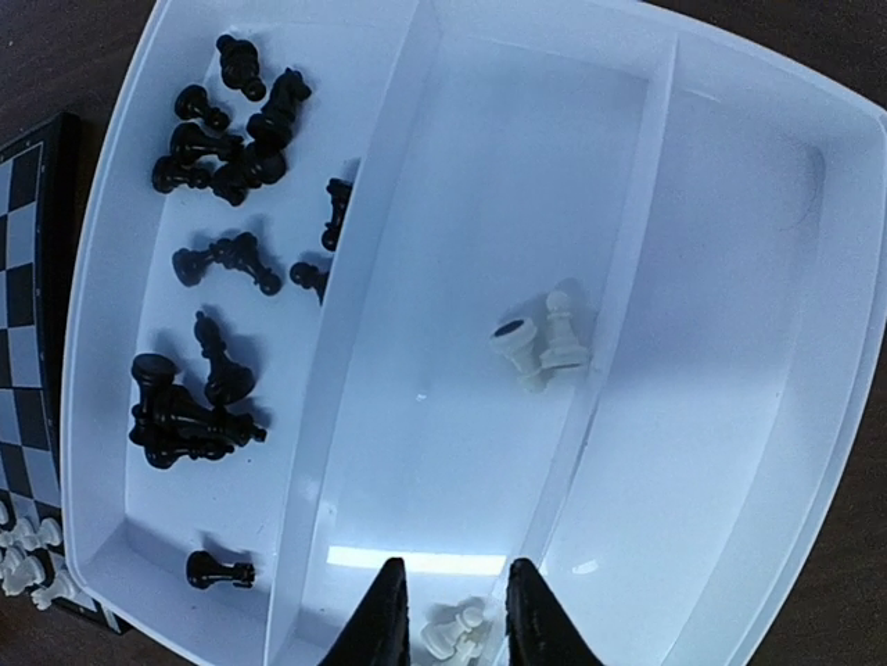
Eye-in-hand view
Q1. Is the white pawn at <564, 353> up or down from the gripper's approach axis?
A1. You'd move up.

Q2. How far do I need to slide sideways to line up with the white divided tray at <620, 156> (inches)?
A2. Best guess: 2.2in to the right.

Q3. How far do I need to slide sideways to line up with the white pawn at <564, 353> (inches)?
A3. Best guess: 1.3in to the right.

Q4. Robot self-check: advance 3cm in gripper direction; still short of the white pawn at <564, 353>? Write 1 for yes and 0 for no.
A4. 1

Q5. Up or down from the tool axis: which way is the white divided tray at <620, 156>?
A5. Move the gripper up.

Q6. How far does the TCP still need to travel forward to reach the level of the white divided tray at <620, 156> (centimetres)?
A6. The white divided tray at <620, 156> is 9.8cm ahead.

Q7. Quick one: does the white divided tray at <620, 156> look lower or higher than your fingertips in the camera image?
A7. In the camera image, the white divided tray at <620, 156> appears higher than the fingertips.

